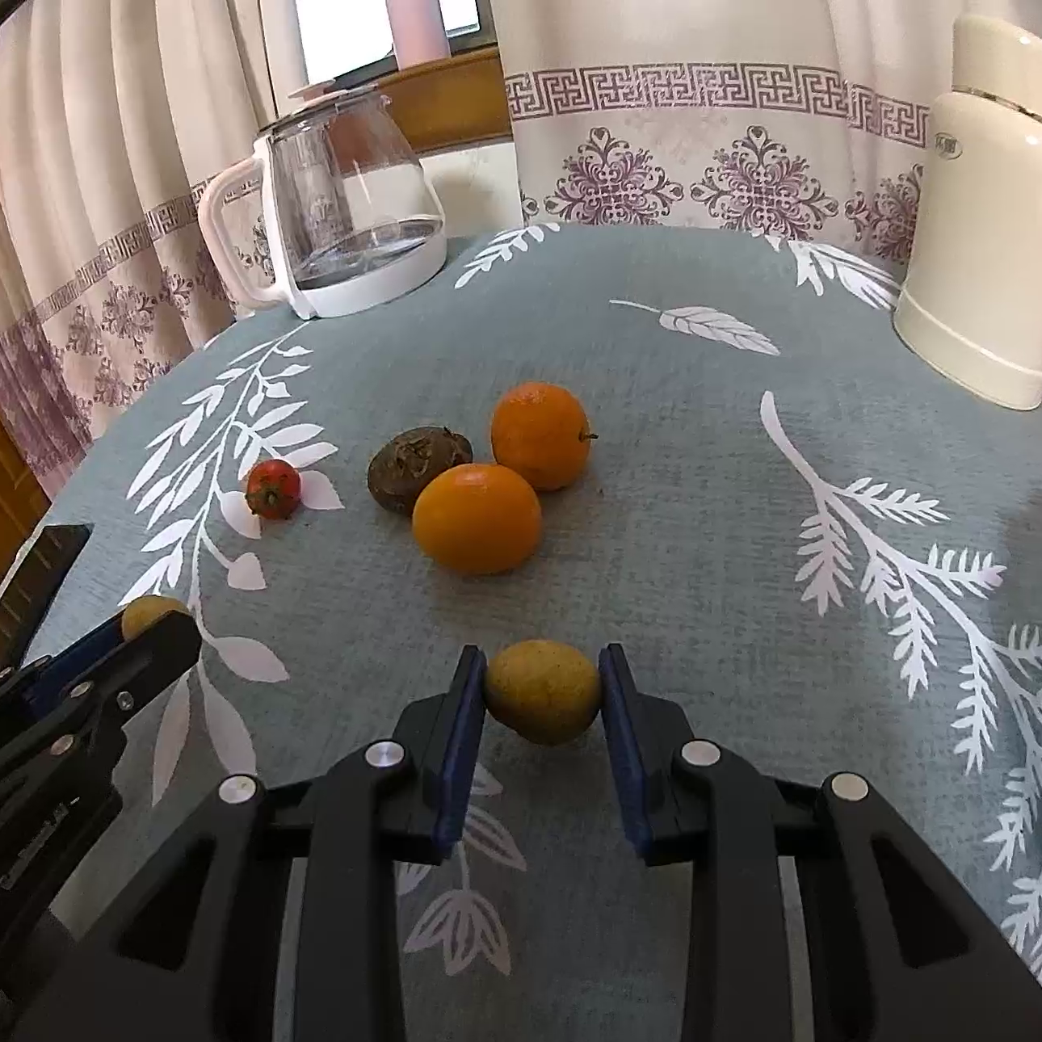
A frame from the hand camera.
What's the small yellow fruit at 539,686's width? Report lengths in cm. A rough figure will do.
Around 3 cm.
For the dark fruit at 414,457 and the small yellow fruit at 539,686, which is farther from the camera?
The dark fruit.
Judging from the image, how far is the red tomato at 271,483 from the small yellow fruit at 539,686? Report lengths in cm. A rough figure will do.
Around 15 cm.
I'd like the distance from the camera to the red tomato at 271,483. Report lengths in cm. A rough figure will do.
Around 19 cm.
